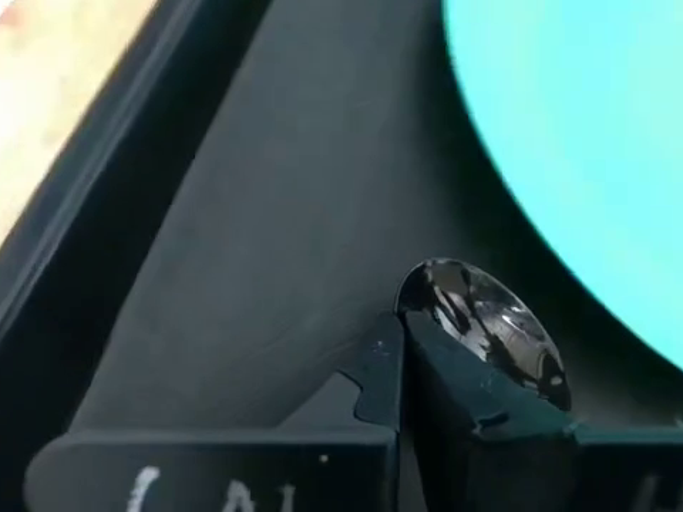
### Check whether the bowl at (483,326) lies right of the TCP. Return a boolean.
true

